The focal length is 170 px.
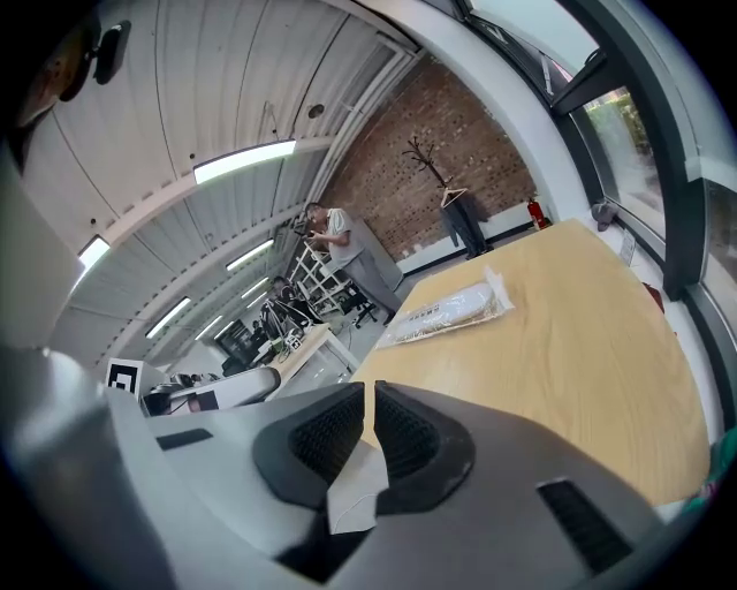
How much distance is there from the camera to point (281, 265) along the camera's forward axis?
18.254 feet

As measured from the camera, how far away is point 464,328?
33.8 centimetres

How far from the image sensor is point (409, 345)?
43.0 centimetres

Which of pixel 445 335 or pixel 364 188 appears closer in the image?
pixel 445 335

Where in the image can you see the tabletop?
[576,345]

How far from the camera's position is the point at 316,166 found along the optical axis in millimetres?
2955

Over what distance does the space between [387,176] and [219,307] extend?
19.526 ft

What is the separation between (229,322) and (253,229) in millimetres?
3353

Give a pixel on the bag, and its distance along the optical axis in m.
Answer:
(450, 310), 0.367 m

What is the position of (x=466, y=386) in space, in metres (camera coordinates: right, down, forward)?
(0.150, 0.140, 0.233)

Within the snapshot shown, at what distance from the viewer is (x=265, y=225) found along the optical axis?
3.419 meters

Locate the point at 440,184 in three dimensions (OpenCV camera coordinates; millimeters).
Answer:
(1010, -1616, 2155)

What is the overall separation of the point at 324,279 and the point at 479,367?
15.482 ft

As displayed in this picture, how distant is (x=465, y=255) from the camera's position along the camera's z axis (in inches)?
99.57

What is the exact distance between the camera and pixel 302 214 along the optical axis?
379.2 centimetres

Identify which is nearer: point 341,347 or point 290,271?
point 341,347

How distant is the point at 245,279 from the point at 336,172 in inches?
174.22

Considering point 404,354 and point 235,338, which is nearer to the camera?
point 404,354

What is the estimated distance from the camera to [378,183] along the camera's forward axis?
8.820 feet
